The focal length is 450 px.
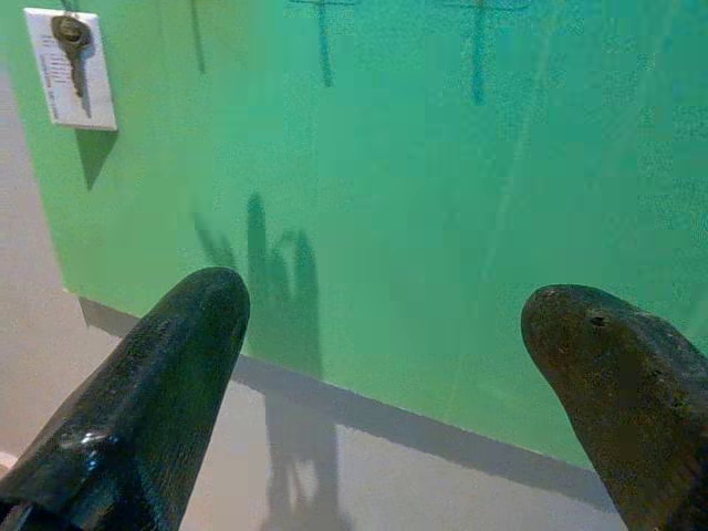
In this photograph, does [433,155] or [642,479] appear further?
[433,155]

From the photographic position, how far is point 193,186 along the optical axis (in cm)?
36.0

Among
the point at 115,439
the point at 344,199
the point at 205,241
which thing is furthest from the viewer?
the point at 205,241

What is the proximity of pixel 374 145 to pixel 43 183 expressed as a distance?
33.0cm

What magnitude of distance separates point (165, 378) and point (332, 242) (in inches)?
10.78

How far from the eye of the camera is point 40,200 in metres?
0.45

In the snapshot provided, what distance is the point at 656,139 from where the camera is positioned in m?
0.24

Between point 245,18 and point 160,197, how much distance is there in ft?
0.54

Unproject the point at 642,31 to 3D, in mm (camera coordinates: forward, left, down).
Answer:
(221, -142, -112)

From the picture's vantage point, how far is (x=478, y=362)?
334mm

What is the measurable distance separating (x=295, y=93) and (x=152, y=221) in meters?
0.19

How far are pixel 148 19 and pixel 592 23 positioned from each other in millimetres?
282

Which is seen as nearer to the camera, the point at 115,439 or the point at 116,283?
the point at 115,439

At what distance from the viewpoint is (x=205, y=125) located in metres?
0.33

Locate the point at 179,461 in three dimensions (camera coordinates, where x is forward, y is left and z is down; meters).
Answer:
(0.068, 0.027, 0.031)

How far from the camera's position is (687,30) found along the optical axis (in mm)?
215

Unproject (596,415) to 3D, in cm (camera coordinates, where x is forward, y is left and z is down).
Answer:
(8.0, -4.3, 2.8)

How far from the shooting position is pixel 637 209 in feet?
0.83

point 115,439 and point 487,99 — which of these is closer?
point 115,439

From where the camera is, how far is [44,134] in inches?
15.40

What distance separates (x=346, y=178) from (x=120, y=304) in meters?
0.30

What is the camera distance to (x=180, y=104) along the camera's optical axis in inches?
13.02

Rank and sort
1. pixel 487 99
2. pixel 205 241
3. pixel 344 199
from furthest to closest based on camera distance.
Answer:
pixel 205 241 > pixel 344 199 > pixel 487 99
